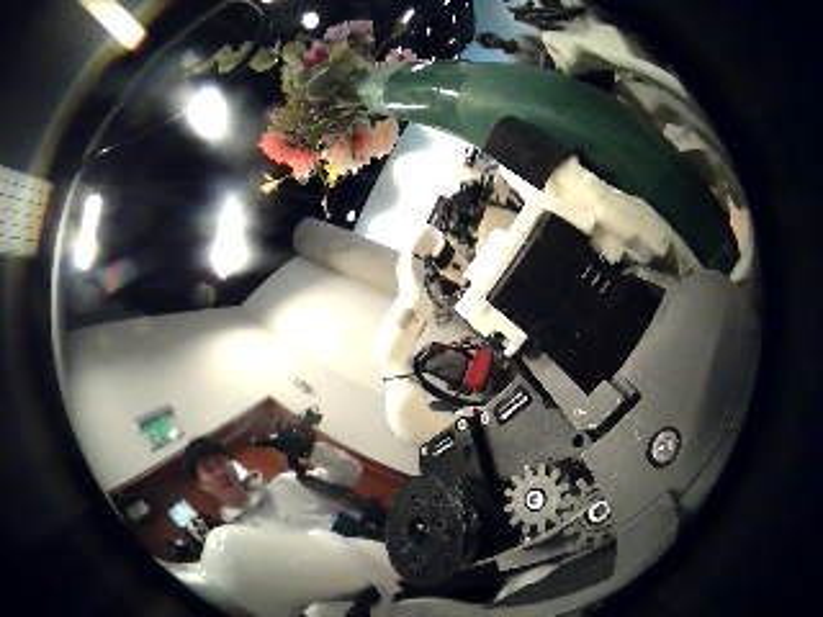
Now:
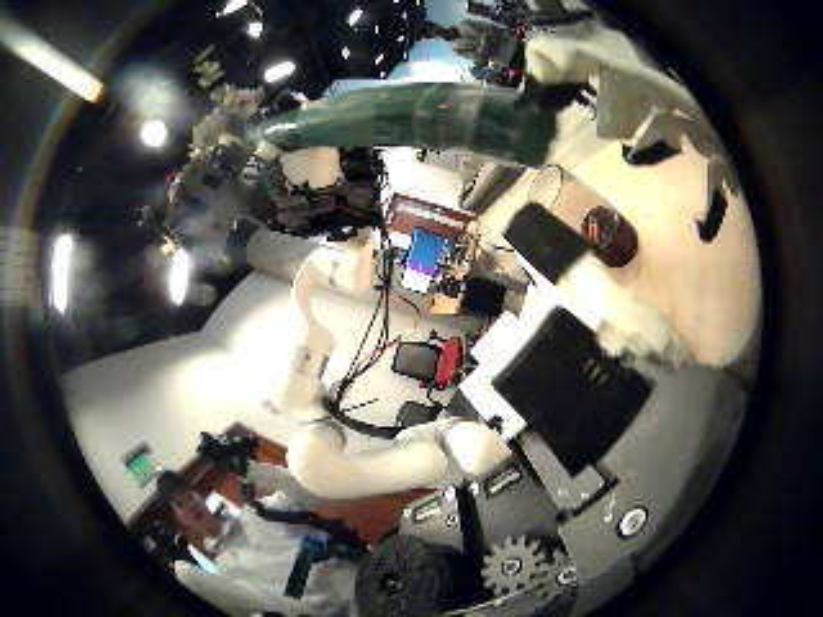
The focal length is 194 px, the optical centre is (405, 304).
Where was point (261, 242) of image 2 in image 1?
[308, 229]
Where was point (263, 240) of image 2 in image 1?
[311, 227]
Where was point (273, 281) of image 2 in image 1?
[318, 268]
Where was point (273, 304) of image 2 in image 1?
[317, 290]
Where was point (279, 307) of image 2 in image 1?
[322, 293]
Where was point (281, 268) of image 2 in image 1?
[327, 257]
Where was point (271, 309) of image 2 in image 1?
[314, 295]
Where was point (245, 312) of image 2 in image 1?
[288, 294]
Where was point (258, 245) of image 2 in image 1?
[306, 231]
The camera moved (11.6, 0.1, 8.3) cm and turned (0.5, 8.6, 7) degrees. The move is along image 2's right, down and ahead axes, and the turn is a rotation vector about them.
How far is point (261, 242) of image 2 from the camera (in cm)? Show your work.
Same point in image 1: (308, 229)
Lens distortion: too large to triangulate
Estimated depth ≈ 228.2 cm
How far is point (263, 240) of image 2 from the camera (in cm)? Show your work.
Same point in image 1: (311, 227)
Lens distortion: too large to triangulate
Estimated depth ≈ 228.0 cm
